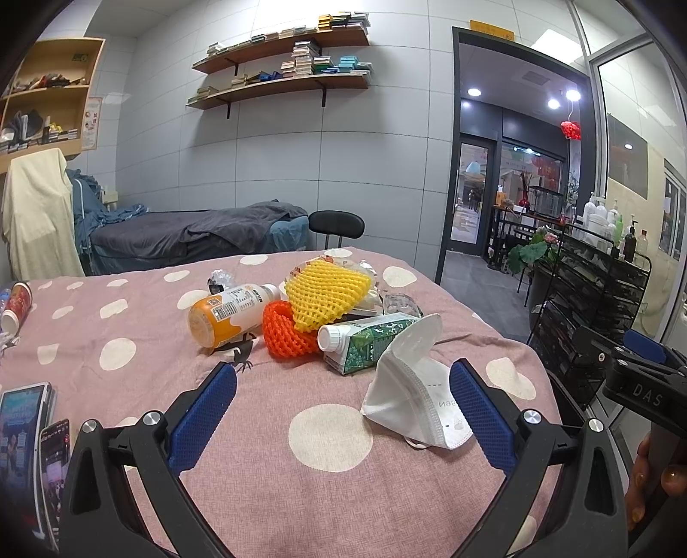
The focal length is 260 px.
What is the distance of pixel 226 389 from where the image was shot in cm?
9.7

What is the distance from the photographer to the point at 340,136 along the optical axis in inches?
52.04

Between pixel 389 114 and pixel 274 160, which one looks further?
pixel 274 160

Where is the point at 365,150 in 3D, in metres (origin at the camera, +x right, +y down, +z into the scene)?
(0.114, -0.766, 1.321)

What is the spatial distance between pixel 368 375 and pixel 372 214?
4.246 feet

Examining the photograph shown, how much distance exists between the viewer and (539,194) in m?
3.48

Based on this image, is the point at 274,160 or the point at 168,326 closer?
the point at 168,326

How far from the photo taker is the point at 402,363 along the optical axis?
173 mm

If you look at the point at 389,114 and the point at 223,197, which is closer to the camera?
the point at 389,114

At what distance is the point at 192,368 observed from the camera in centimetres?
25.2

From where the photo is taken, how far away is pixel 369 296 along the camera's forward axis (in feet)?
1.10

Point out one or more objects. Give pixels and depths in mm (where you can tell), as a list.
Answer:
- green carton (369,341): 278 mm
- red can (16,300)
- covered bed (193,241): 916 mm
- pink dotted tablecloth (141,344): 300 mm
- orange bottle (227,313): 284 mm
- white face mask (412,386): 177 mm

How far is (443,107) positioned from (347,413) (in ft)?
4.99

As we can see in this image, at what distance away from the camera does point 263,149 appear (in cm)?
144.3

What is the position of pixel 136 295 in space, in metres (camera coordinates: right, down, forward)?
(-0.458, 0.016, 0.445)

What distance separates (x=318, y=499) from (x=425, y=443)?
9.1cm

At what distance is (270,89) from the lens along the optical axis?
3.950 ft

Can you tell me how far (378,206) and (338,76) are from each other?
774mm
